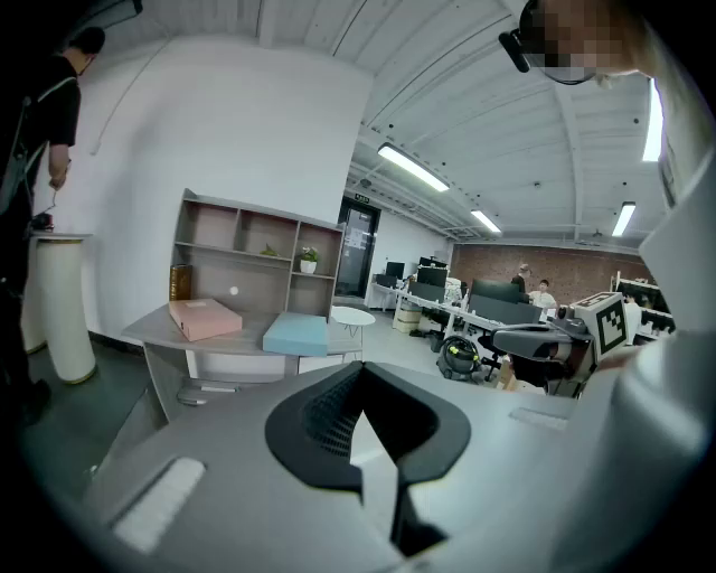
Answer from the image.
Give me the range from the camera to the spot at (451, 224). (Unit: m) About 4.23 m
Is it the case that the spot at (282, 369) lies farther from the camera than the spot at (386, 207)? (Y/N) N
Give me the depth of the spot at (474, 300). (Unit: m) About 1.93 m
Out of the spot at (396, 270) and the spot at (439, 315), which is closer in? The spot at (439, 315)
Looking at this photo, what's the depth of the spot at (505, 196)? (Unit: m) About 2.33 m
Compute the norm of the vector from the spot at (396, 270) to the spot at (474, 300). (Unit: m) About 1.87 m
